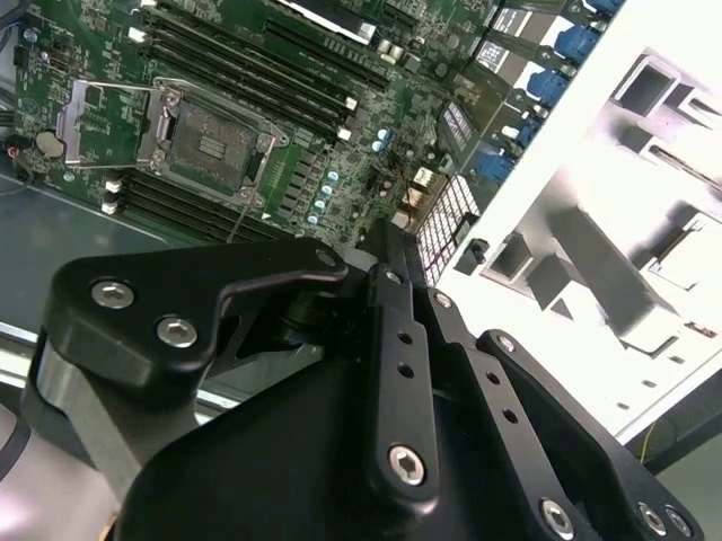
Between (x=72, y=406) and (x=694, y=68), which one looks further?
(x=694, y=68)

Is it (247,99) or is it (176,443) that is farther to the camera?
(247,99)

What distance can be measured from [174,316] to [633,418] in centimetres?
58.1

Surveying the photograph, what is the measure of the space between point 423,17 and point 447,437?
11.23 inches

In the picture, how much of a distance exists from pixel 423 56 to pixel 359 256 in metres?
0.22

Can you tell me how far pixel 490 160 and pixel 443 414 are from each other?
0.517 feet

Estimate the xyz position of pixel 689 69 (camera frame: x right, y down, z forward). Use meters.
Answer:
(0.233, -0.140, 0.311)

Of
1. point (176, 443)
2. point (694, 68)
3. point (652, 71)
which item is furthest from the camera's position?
point (694, 68)

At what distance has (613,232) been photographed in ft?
1.25

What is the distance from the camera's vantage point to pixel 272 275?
9.5 centimetres

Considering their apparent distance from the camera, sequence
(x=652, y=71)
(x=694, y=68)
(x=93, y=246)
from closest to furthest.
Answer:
(x=652, y=71)
(x=694, y=68)
(x=93, y=246)

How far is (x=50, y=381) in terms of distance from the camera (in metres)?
0.07

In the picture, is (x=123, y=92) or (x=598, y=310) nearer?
(x=123, y=92)

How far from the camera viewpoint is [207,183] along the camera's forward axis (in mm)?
352

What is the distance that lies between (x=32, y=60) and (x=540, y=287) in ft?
1.41

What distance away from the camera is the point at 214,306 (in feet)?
0.26

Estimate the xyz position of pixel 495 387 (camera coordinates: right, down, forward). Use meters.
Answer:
(0.027, 0.024, 0.089)

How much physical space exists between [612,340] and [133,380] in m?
0.48

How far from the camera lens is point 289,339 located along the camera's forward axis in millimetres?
107

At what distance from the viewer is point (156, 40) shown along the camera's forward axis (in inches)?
11.66

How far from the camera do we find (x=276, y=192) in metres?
0.36

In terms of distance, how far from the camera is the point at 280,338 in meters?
0.11

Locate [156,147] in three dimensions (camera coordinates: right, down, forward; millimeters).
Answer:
(-154, -92, 335)
